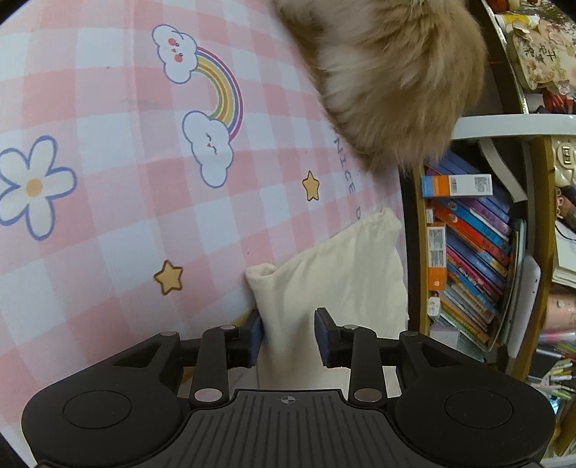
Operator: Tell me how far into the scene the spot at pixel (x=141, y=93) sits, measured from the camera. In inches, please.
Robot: 4.0
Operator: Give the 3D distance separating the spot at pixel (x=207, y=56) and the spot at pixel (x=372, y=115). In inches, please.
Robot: 6.9
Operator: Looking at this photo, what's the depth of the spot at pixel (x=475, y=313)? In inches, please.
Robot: 20.5
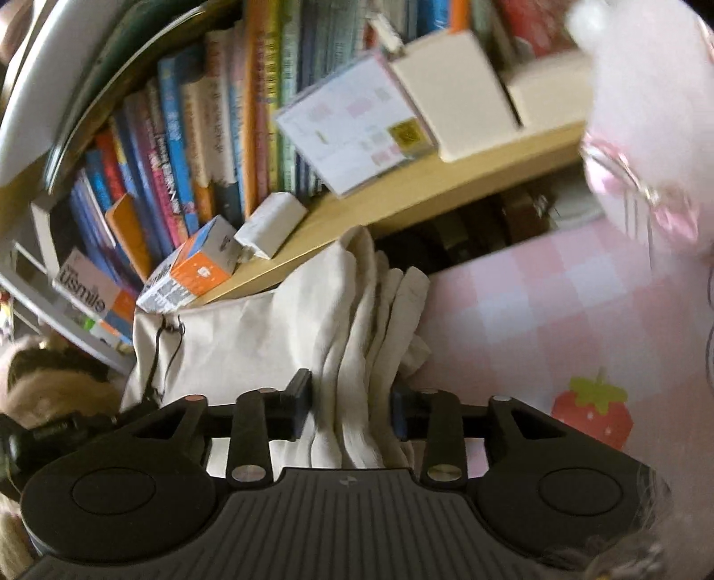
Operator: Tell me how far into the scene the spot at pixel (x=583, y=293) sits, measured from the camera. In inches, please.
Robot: 5.1
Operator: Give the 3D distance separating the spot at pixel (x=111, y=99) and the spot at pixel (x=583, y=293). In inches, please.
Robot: 13.5
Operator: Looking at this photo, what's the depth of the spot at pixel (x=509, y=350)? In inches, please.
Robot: 5.6
